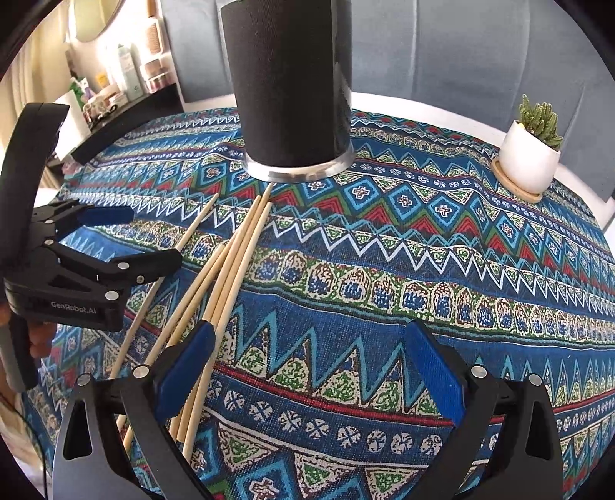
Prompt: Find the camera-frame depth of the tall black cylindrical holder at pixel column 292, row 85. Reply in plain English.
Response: 5.4 inches, roughly.

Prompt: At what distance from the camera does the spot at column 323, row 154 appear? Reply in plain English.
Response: Roughly 7.6 inches.

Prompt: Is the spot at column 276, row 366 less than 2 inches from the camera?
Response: no

